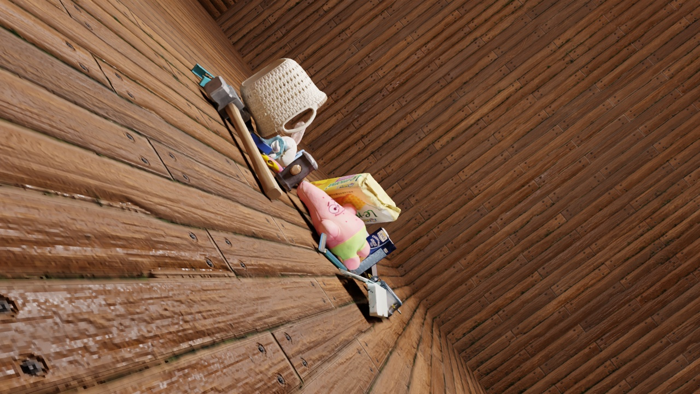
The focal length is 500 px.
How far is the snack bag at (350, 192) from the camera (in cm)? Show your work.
Edges: (311, 181), (400, 212)
Actual size: about 24.5 cm
Apparent size = sqrt((400 - 311)^2 + (212 - 181)^2) = 94 px
Depth = focal length * actual size / apparent size = 500 * 24.5 / 94 = 130.3 cm
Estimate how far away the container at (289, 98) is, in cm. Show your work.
Edges: (258, 134), (325, 94)
Actual size: about 19.0 cm
Apparent size = sqrt((325 - 258)^2 + (134 - 94)^2) = 78 px
Depth = focal length * actual size / apparent size = 500 * 19.0 / 78 = 121.8 cm
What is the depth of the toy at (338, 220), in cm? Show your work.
Edges: (303, 181), (363, 260)
Actual size: about 23.2 cm
Apparent size = sqrt((363 - 303)^2 + (260 - 181)^2) = 99 px
Depth = focal length * actual size / apparent size = 500 * 23.2 / 99 = 117.2 cm
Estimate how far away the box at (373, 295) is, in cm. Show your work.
Edges: (347, 270), (380, 317)
Actual size: about 12.6 cm
Apparent size = sqrt((380 - 347)^2 + (317 - 270)^2) = 57 px
Depth = focal length * actual size / apparent size = 500 * 12.6 / 57 = 110.5 cm
